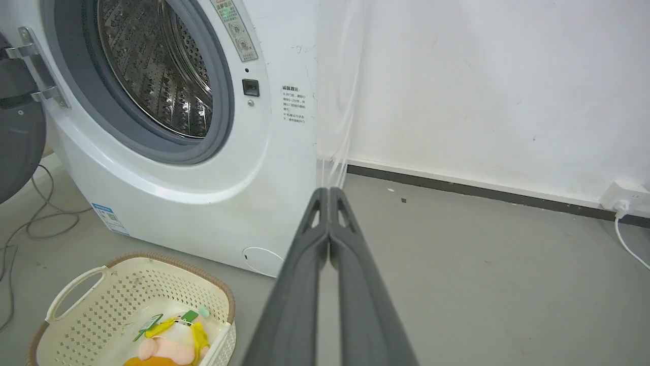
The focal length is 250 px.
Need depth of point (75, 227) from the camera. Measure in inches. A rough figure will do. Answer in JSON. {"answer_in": 29}
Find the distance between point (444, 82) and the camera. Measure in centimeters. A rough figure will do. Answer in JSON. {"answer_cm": 73}
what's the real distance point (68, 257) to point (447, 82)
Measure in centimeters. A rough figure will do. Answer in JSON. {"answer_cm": 118}
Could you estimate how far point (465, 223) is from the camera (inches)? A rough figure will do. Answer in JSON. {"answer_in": 32}
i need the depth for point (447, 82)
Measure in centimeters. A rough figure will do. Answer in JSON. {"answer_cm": 72}
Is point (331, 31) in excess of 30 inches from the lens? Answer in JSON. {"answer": false}
